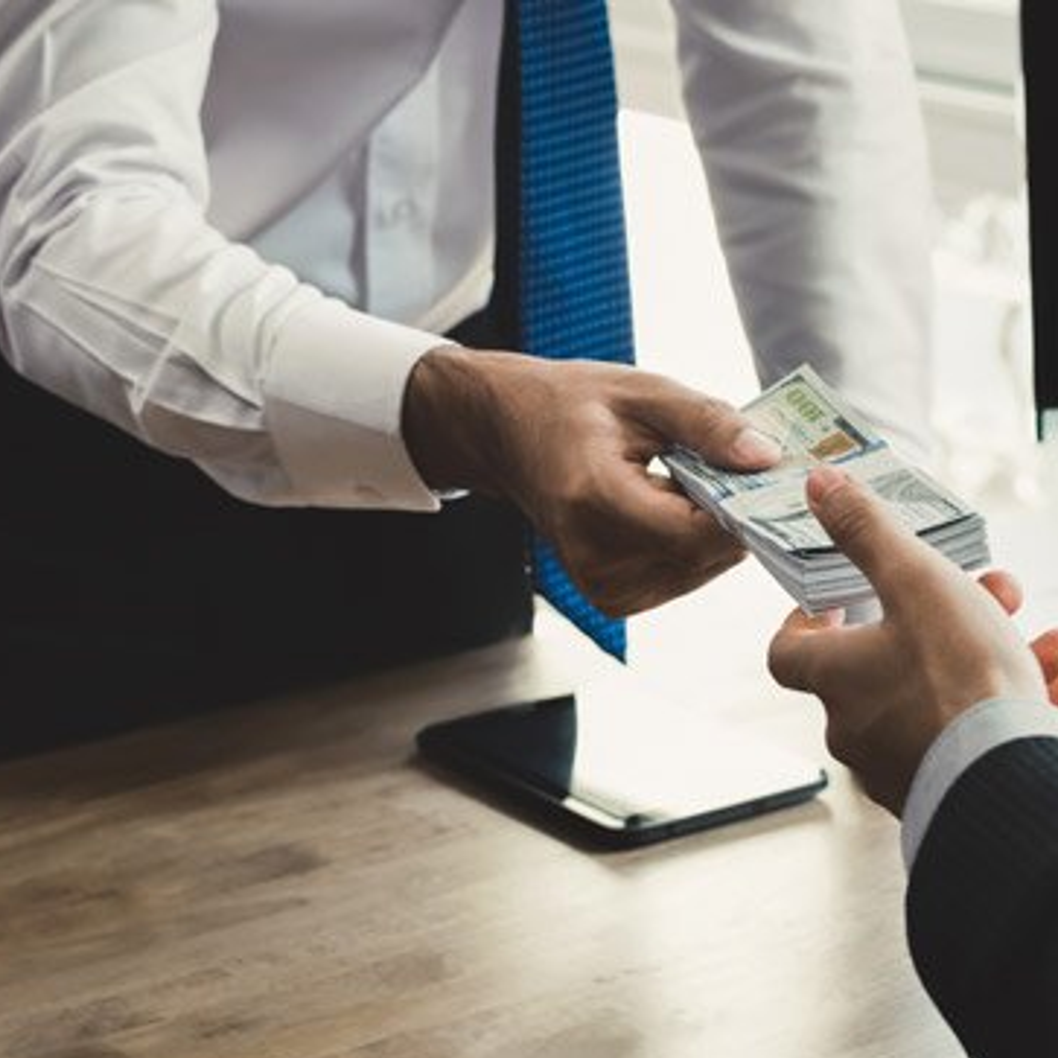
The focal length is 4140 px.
Estimate the white shirt cuff seen at (345, 409)'s real width, not how big it looks in the image.
=> 0.08 metres
I want to know how far the us dollar bill seen at (788, 485) is from the camera.
=> 1.58 metres
